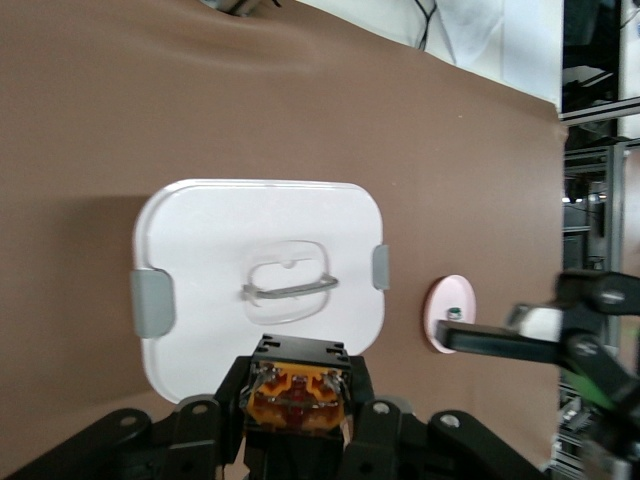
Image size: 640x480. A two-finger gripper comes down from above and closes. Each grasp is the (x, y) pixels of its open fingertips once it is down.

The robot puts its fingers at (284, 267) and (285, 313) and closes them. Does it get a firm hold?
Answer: Yes

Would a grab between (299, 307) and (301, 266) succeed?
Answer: Yes

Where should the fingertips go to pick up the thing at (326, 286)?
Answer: [[293, 276], [294, 299]]

